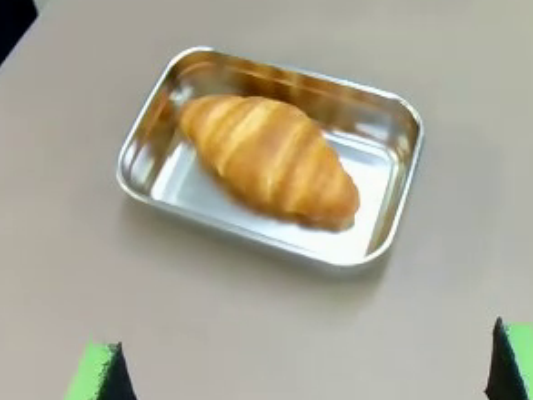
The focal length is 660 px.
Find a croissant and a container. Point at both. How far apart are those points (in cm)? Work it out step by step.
Croissant: at (262, 146), depth ≈ 43.4 cm
Container: at (372, 128), depth ≈ 47.1 cm
Difference in the image plane ≈ 7.7 cm
Depth difference = 47.1 − 43.4 = 3.7 cm
Distance = √(difference in the image plane² + depth difference²) = √(7.7² + 3.7²) = 8.5 cm
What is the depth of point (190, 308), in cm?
42.7
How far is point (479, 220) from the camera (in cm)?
45.3
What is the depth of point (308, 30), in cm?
53.9
